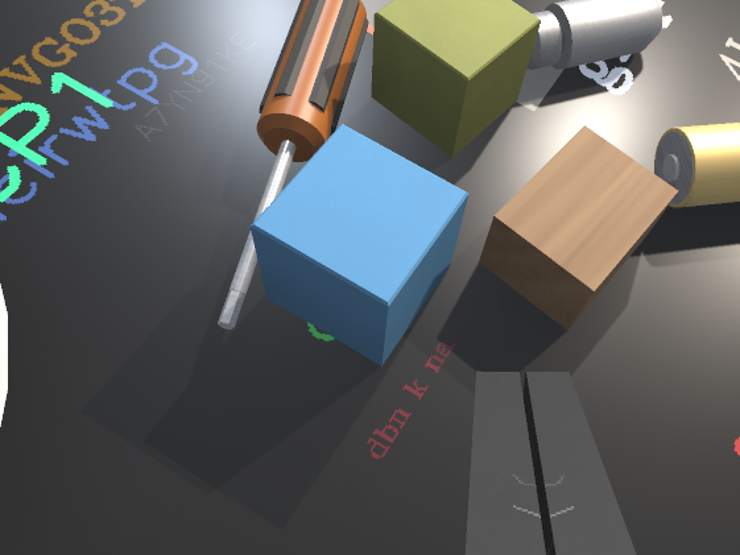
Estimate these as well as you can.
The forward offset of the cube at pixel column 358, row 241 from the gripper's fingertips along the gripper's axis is 2.7 inches.
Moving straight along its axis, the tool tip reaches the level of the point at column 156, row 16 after 7.0 inches.
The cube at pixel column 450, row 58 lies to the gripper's left.
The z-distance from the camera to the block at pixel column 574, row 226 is 7.8 inches.
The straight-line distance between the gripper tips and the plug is 7.1 inches.
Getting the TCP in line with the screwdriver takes 2.2 inches to the left and 0.5 inches up.
